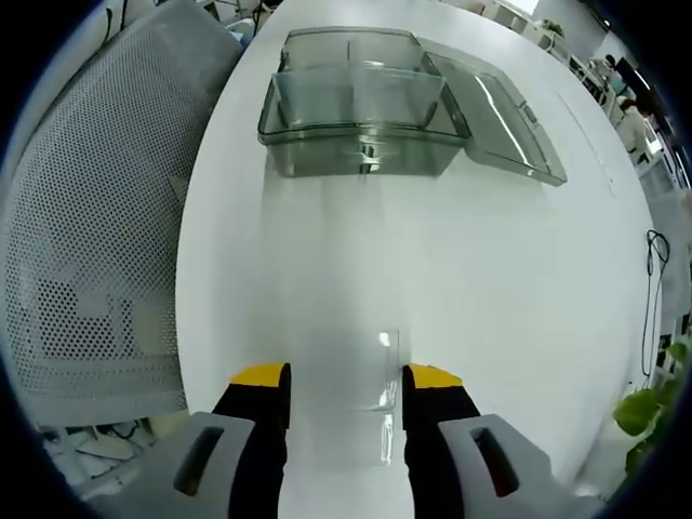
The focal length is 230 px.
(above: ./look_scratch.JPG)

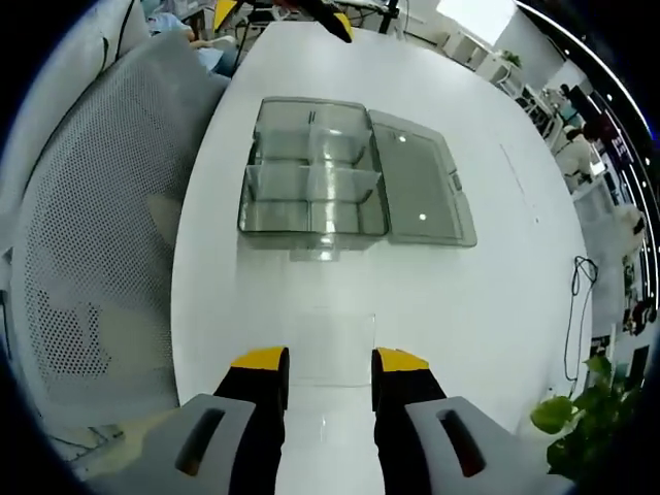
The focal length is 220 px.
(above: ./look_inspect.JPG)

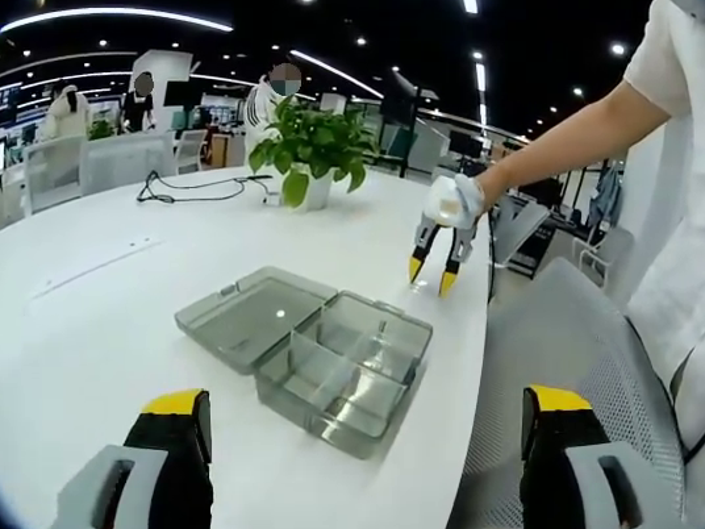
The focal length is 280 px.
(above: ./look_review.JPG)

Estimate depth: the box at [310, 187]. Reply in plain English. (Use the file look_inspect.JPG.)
The depth of the box at [310, 187] is 0.200 m.
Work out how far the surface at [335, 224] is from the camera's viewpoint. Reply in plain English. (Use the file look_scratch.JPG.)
The distance from the camera to the surface at [335, 224] is 0.134 m.
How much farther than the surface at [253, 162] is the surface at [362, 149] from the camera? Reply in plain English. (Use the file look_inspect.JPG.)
Along the viewing axis, the surface at [362, 149] lies beyond the surface at [253, 162] by 0.040 m.
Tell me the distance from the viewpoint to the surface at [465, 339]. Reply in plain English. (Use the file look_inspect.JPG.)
Measured from the camera, the surface at [465, 339] is 0.200 m away.
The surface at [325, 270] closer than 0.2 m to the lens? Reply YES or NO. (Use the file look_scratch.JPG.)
YES.
